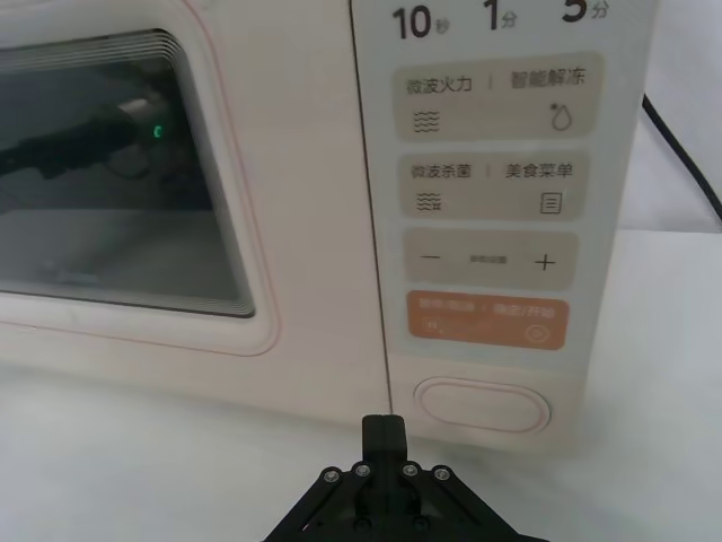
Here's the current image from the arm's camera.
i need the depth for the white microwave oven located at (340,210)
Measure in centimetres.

approx. 16.3 centimetres

